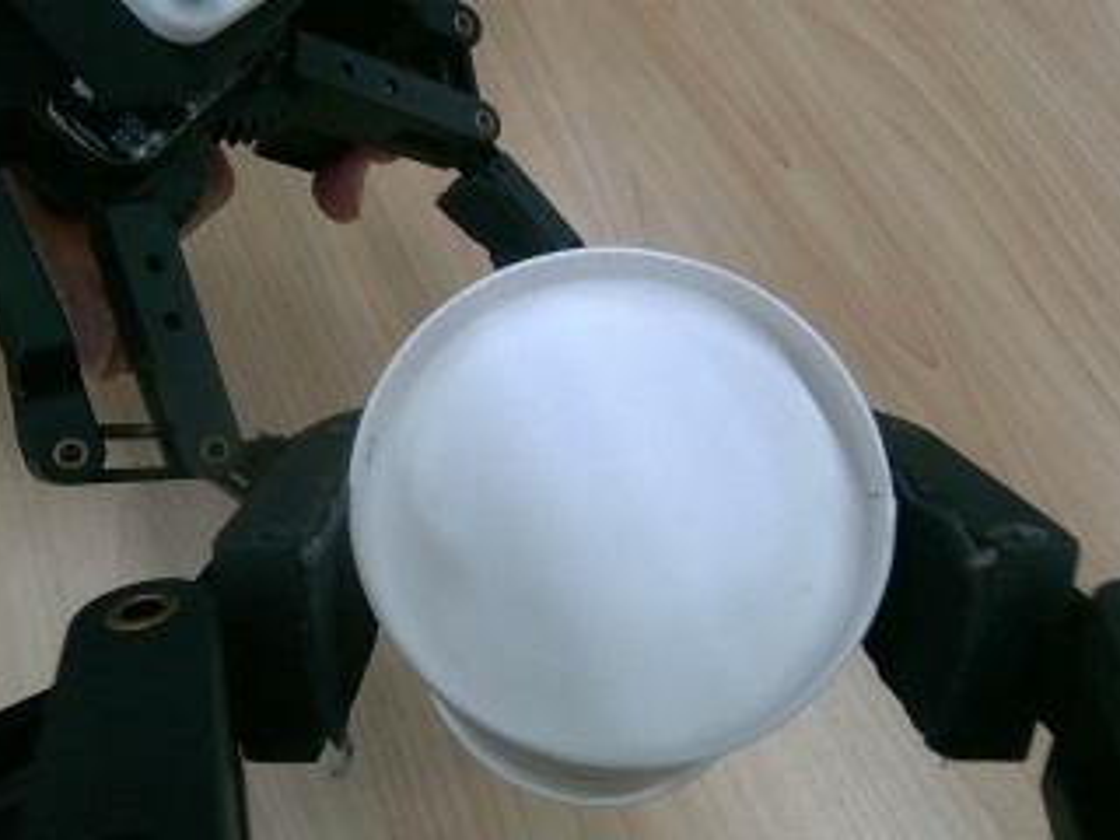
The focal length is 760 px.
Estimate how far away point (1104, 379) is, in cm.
27.5
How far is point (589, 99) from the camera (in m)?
0.32
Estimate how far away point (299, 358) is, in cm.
28.6
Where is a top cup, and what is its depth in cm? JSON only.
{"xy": [624, 509], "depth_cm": 7.8}
